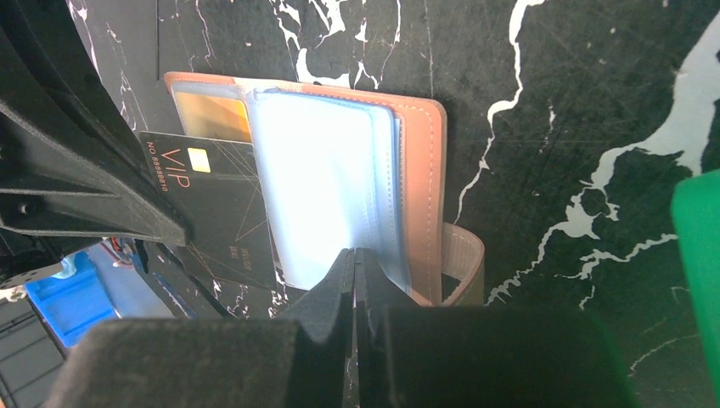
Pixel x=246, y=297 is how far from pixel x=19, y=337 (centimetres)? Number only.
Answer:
293.3
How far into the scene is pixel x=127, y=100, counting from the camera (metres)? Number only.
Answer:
0.262
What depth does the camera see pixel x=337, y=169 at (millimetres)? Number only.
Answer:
131
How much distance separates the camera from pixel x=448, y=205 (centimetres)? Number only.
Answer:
12.1
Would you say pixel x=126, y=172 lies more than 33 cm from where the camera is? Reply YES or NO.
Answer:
NO
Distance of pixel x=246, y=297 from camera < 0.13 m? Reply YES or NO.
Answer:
NO
